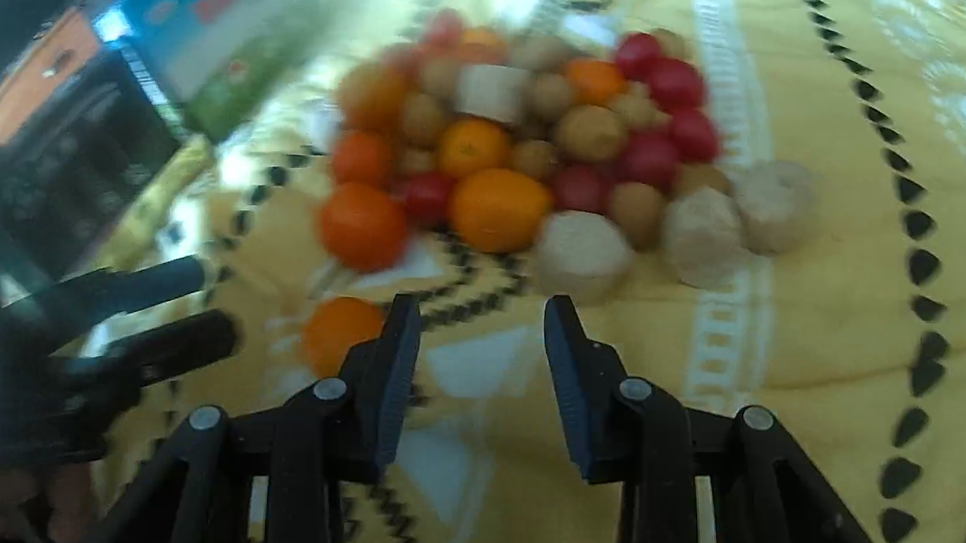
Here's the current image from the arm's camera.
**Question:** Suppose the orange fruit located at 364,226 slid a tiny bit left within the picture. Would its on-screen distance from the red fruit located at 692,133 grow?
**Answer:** yes

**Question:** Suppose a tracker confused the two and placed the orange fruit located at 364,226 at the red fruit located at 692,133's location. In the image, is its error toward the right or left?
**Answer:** right

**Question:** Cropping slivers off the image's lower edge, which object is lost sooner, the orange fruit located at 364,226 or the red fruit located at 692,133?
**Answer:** the orange fruit

